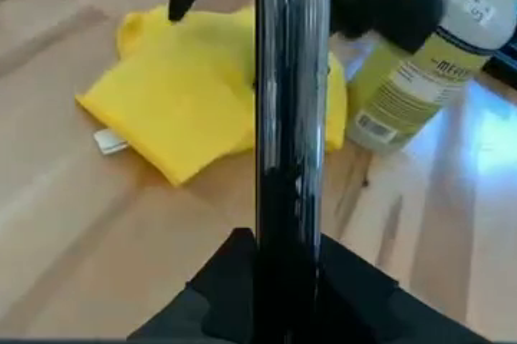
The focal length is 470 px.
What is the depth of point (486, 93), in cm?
55.1
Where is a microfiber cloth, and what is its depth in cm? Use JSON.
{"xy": [171, 98], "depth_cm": 29.7}
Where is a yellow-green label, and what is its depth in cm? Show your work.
Pixel: (398, 98)
Opposite edges: (377, 48), (438, 109)
Span in pixels = √((438 - 377)² + (109 - 48)²) = 86 px
Physical span ≈ 6.3 cm
Depth = focal length · physical span / span in pixels = 470 · 6.3 / 86 = 34.4 cm
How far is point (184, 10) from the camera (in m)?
0.289
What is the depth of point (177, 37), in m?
0.321
